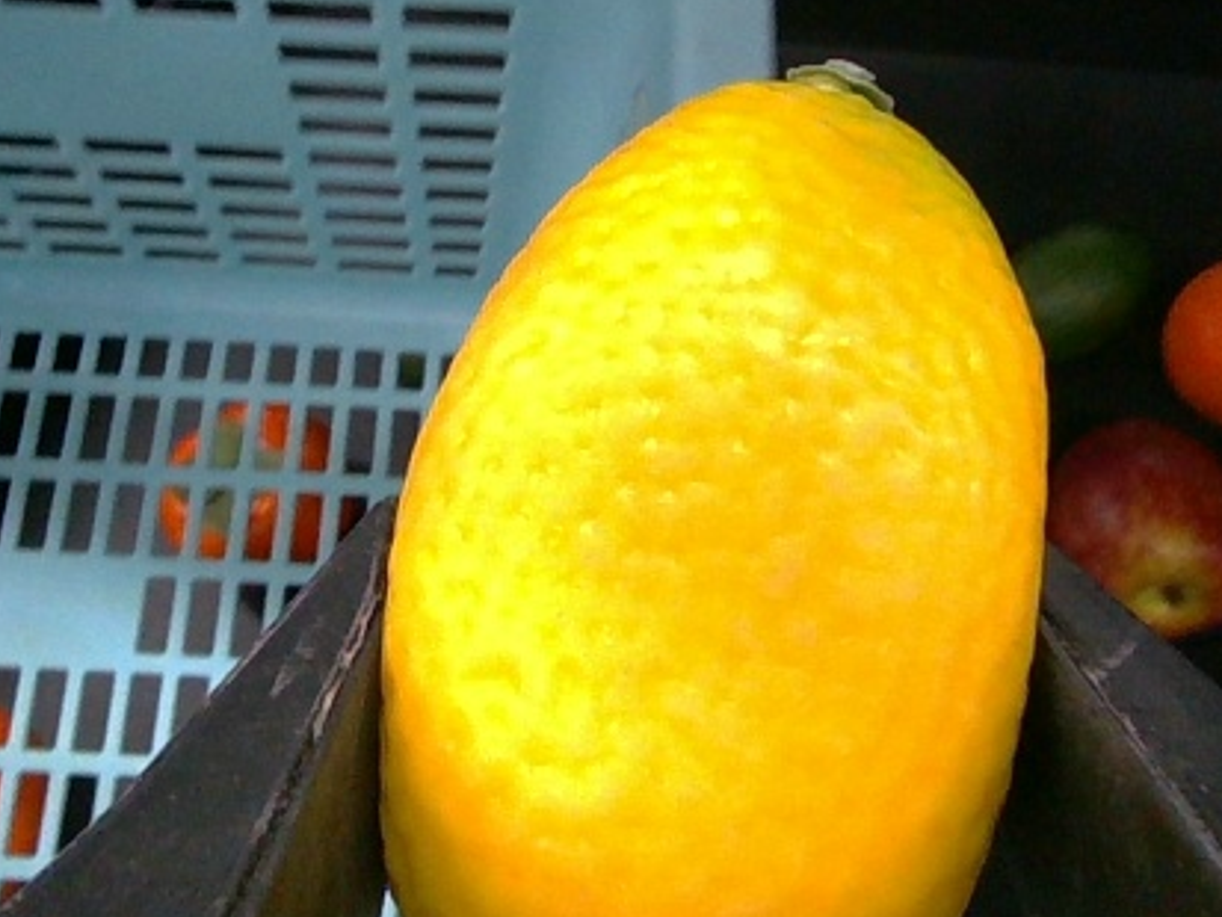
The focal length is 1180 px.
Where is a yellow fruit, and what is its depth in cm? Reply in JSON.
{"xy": [714, 557], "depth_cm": 7.0}
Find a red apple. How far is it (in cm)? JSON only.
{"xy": [1149, 507], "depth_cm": 43.7}
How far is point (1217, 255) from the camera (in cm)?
56.7
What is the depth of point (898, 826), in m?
0.069
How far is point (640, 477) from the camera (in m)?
0.072
